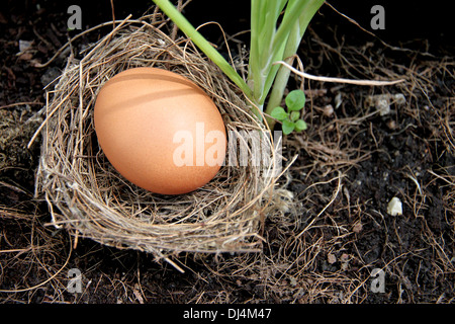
What's the depth to the green shoot at column 291, row 112? Roughly 26 cm.
If I'm looking through this camera, how far away is the egg in nest at column 160, row 130? 23 cm.
The spot at column 9, row 196 is how far from the camera? 25 cm from the camera.
Calculate the distance from the green shoot at column 291, row 112 to the egg in nest at column 160, row 130. The distance is about 6 cm.
What distance is the spot at column 415, row 142 from the camera at? Its depth is about 27 cm.
What depth does the camera see the spot at column 341, row 192 at? 26 cm from the camera.
how far is the spot at column 9, row 196 from the spot at column 341, row 192 in real life That's roughly 14 cm.
What depth does the camera see the spot at column 231, row 8 at? The depth is 27 cm.
